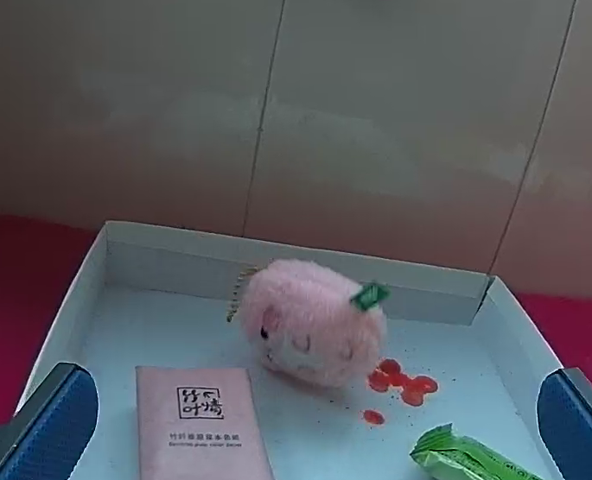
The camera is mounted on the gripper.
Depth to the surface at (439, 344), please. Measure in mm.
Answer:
326 mm.
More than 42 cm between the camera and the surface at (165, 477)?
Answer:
No.
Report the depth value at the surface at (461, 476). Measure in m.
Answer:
0.203 m.
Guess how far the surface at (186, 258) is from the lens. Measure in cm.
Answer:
30.8 cm.
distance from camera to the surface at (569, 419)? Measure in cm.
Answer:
9.1 cm.
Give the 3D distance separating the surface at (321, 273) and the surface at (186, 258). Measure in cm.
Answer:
8.9 cm.
